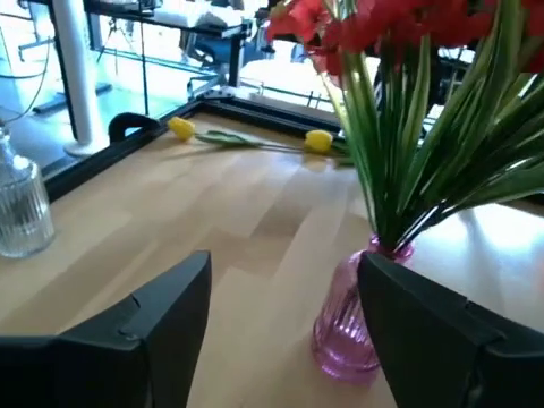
The camera is separated from the spot at pixel (474, 271) by 18 in.
Comparing the vase at pixel (351, 321) with the spot at pixel (401, 270), the nearer to the camera is the spot at pixel (401, 270).
Seen from the camera, the spot at pixel (224, 163) lies at a depth of 23 in.
Measured in 3D, the distance from the spot at pixel (401, 270) to the vase at pixel (351, 321) is 8 in.
The distance between the lens and the spot at pixel (425, 388) is 3 in.
Seen from the camera, of the spot at pixel (118, 47) and the spot at pixel (228, 125) the further one is the spot at pixel (118, 47).
The spot at pixel (60, 139) is at a depth of 97 in.
